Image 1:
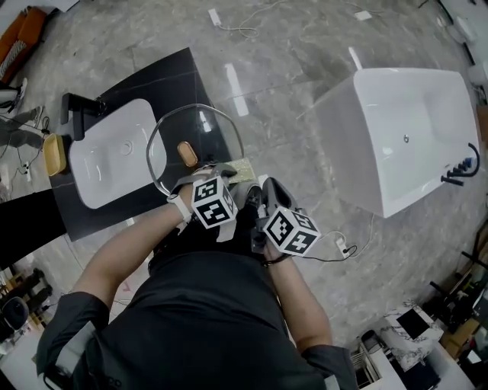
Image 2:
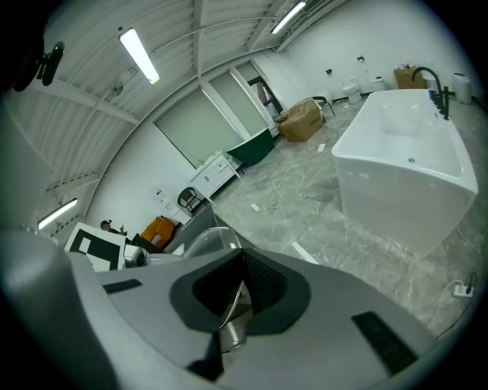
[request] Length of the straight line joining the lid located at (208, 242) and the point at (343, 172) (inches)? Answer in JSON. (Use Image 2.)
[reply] {"value_in": 29.8}
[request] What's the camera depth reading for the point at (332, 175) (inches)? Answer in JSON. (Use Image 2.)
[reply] {"value_in": 43.3}
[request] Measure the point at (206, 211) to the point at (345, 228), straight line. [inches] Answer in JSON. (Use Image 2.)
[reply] {"value_in": 39.2}
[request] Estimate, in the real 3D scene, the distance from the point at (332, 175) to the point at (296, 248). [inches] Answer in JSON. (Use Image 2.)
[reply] {"value_in": 35.0}
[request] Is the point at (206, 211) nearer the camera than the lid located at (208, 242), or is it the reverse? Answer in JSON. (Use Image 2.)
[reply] {"value": "lid located at (208, 242)"}
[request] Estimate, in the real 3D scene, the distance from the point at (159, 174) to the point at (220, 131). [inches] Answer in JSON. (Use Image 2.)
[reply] {"value_in": 80.5}
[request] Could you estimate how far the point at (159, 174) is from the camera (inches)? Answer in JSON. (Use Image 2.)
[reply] {"value_in": 105.3}
